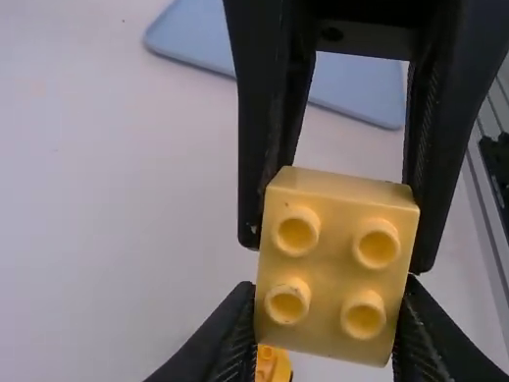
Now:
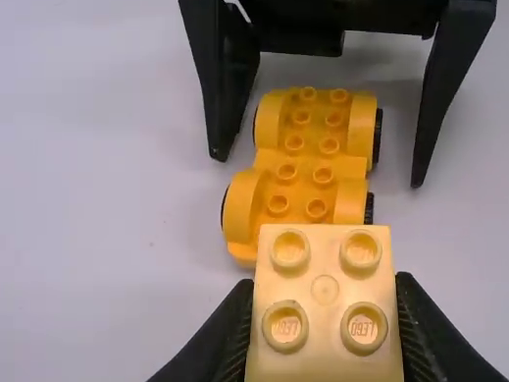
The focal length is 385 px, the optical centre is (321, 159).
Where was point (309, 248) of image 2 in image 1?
moved
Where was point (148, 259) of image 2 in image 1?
out of view
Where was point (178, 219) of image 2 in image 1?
out of view
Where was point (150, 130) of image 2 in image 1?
[112, 329]
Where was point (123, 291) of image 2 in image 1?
out of view
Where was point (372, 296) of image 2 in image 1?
moved
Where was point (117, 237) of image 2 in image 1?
out of view
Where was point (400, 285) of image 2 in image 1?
on the gripper
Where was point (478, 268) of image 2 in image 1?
out of view
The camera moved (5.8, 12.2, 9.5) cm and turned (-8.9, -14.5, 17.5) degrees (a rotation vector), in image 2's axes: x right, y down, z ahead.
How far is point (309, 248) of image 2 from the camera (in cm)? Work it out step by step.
Match in image 1: it moved, so can't triangulate
Depth ≈ 8.9 cm
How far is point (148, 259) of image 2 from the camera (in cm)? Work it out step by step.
Match in image 1: out of view, so can't triangulate
Depth ≈ 17.2 cm
